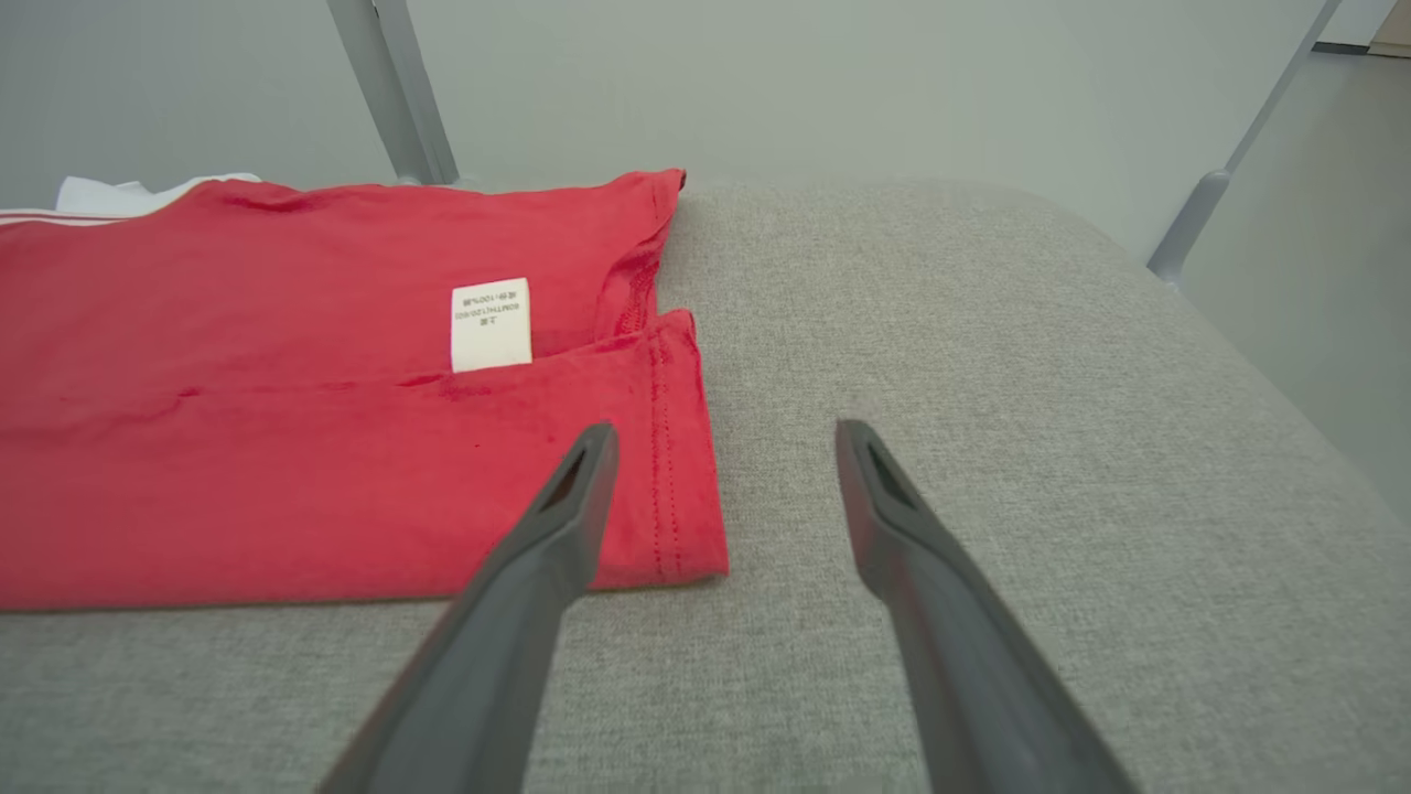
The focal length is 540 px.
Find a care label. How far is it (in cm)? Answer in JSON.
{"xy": [487, 304], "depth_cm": 18.9}
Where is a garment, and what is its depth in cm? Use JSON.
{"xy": [257, 455], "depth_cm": 16.8}
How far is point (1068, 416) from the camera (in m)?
0.20
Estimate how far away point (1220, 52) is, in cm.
58.0
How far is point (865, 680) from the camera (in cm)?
13.6
